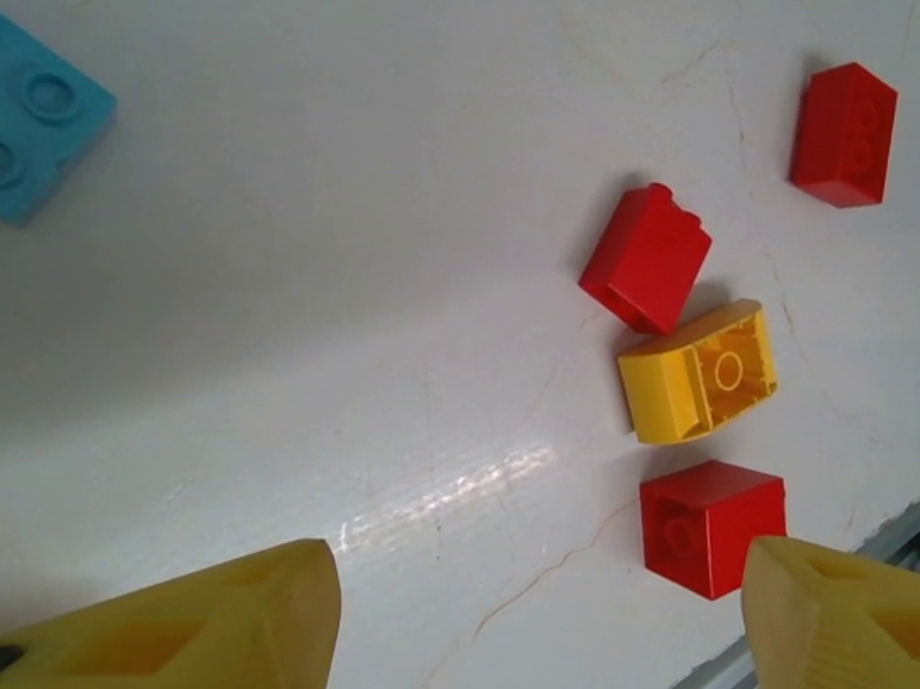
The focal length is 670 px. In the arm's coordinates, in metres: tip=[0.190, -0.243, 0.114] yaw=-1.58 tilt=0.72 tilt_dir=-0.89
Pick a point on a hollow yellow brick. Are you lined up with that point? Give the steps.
Hollow yellow brick: at (703, 375)
Spot straight below the gripper: (329, 456)
Offset right in the image ~ 0.120 m
Offset up in the image ~ 0.015 m
Image right, in the arm's axes = (cos(yaw), sin(yaw)) = (cos(-1.58), sin(-1.58)) = (-0.009, -1.000)
Image up, in the arm's axes = (-sin(yaw), cos(yaw)) = (1.000, -0.009)
Move = offset right * image right + offset up * image up = 0.120 * (-0.009, -1.000) + 0.015 * (1.000, -0.009) = (0.014, -0.120) m
New position = tip + move = (0.190, -0.243) + (0.014, -0.120) = (0.204, -0.363) m
Length of the move = sqrt(0.014**2 + (-0.120)**2) = 0.121 m
Lined up (within 0.02 m)? 0.121 >= 0.02, so no
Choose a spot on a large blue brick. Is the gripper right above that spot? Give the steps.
Large blue brick: at (46, 112)
Spot straight below the gripper: (329, 456)
Offset right in the image ~ -0.059 m
Offset up in the image ~ 0.076 m
Image right, in the arm's axes = (cos(yaw), sin(yaw)) = (cos(-1.58), sin(-1.58)) = (-0.009, -1.000)
Image up, in the arm's axes = (-sin(yaw), cos(yaw)) = (1.000, -0.009)
Move = offset right * image right + offset up * image up = -0.059 * (-0.009, -1.000) + 0.076 * (1.000, -0.009) = (0.077, 0.058) m
New position = tip + move = (0.190, -0.243) + (0.077, 0.058) = (0.267, -0.185) m
Length of the move = sqrt(0.077**2 + 0.058**2) = 0.096 m
Lined up (within 0.02 m)? 0.096 >= 0.02, so no
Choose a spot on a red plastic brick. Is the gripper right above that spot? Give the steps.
Red plastic brick: at (846, 109)
Spot straight below the gripper: (329, 456)
Offset right in the image ~ 0.192 m
Offset up in the image ~ 0.114 m
Image right, in the arm's axes = (cos(yaw), sin(yaw)) = (cos(-1.58), sin(-1.58)) = (-0.009, -1.000)
Image up, in the arm's axes = (-sin(yaw), cos(yaw)) = (1.000, -0.009)
Move = offset right * image right + offset up * image up = 0.192 * (-0.009, -1.000) + 0.114 * (1.000, -0.009) = (0.112, -0.193) m
New position = tip + move = (0.190, -0.243) + (0.112, -0.193) = (0.302, -0.436) m
Length of the move = sqrt(0.112**2 + (-0.193)**2) = 0.223 m
Lined up (within 0.02 m)? 0.223 >= 0.02, so no
